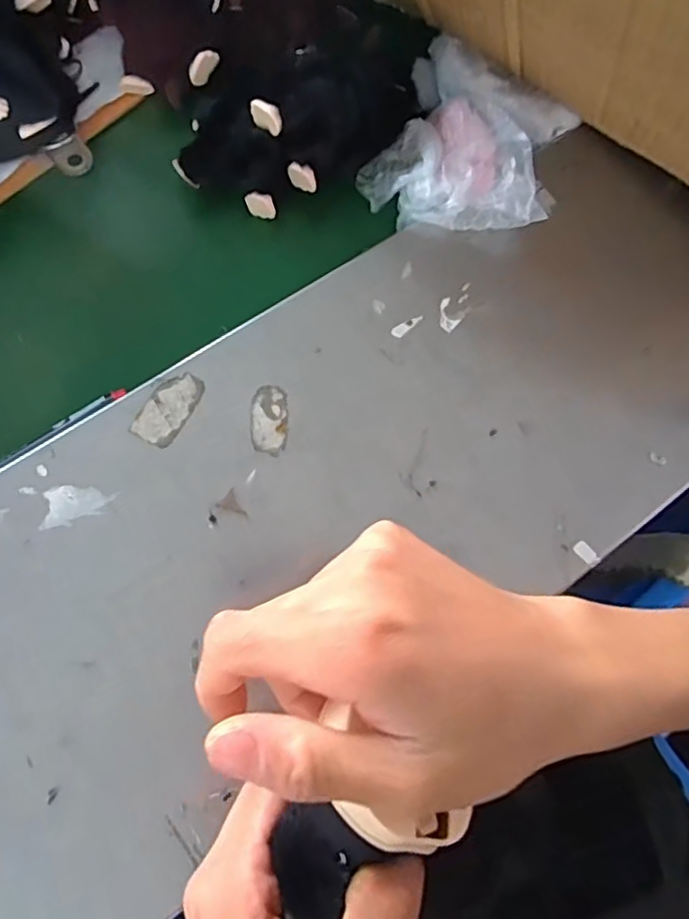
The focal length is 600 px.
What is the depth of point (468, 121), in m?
0.418
